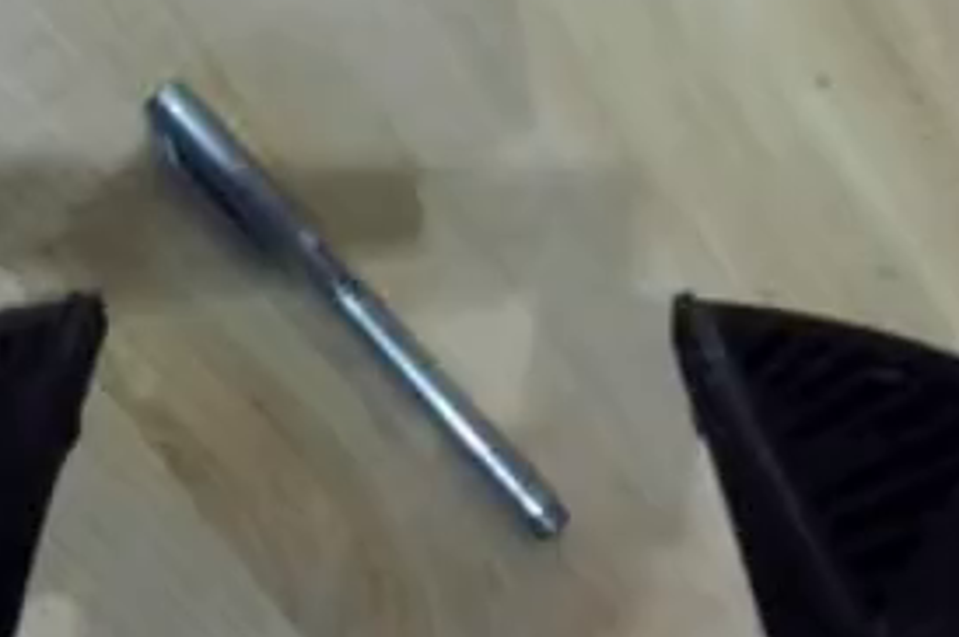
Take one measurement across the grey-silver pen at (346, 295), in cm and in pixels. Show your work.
Actual size ~ 14.2 cm
Endpoints: (151, 96), (565, 518)
Size in pixels = sqrt((565 - 151)**2 + (518 - 96)**2) = 591 px
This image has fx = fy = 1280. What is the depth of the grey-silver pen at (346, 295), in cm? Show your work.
Depth = focal length * actual size / size in pixels = 1280 * 14.2 / 591 = 30.8 cm
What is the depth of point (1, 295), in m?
0.286
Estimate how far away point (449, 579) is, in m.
0.312
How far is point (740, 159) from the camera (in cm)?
33.1
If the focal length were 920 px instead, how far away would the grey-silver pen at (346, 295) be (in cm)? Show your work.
Depth = focal length * actual size / size in pixels = 920 * 14.2 / 591 = 22.1 cm
